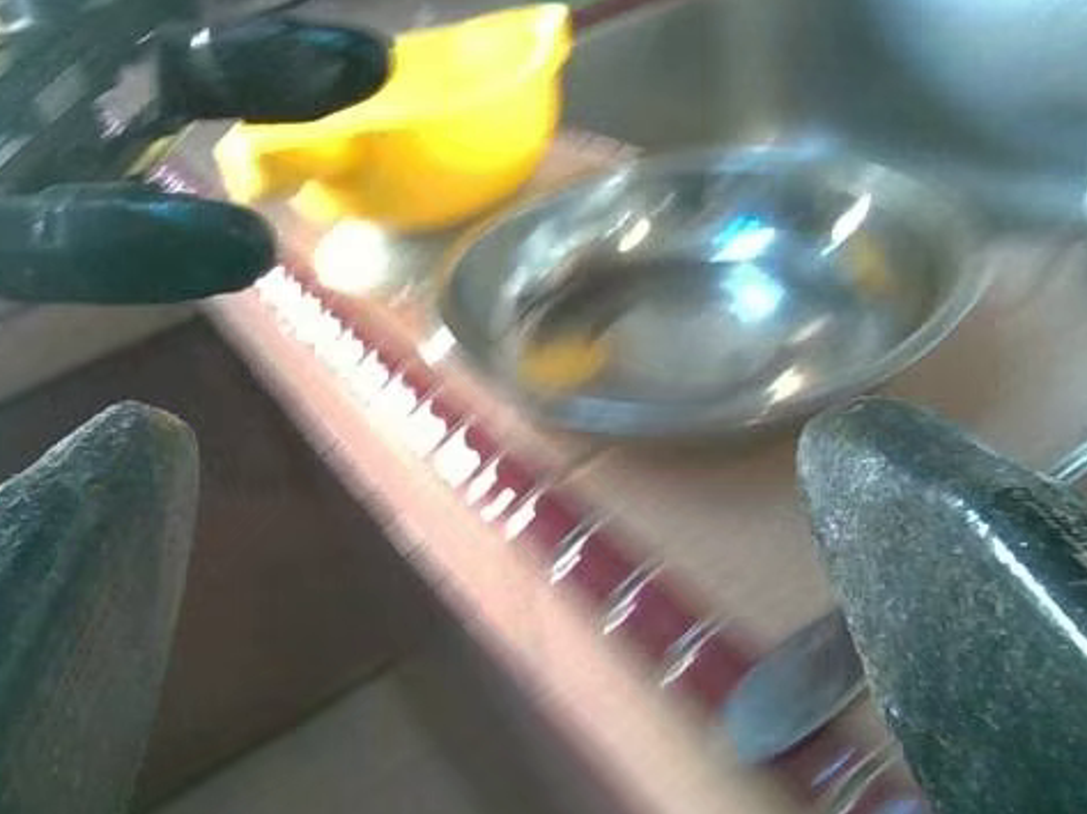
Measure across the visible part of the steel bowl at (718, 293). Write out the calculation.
Real size: about 14.2 cm
Edge pixels: (442, 317), (981, 272)
Apparent size = sqrt((981 - 442)^2 + (317 - 272)^2) = 541 px
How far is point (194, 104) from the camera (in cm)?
26.5
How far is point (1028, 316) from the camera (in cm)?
25.9
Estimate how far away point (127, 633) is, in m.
0.08
